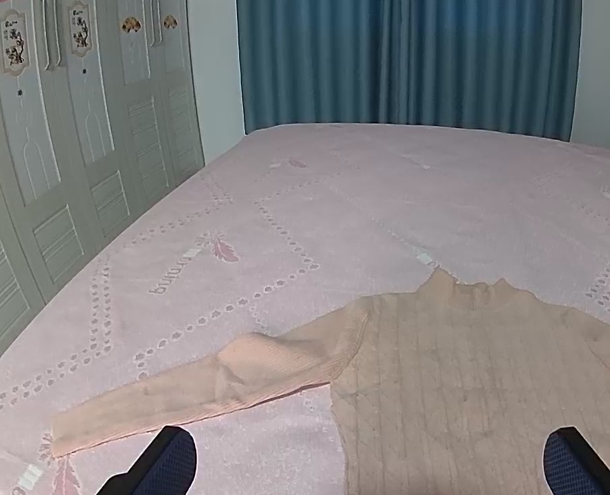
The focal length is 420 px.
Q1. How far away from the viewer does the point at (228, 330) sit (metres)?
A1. 0.593 metres

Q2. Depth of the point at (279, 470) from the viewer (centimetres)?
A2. 36.8 centimetres

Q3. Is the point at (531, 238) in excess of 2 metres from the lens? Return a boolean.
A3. False

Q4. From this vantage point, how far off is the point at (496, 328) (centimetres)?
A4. 51.2 centimetres

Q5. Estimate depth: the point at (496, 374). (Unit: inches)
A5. 17.4 inches

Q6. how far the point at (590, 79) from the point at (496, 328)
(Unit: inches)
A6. 81.0 inches

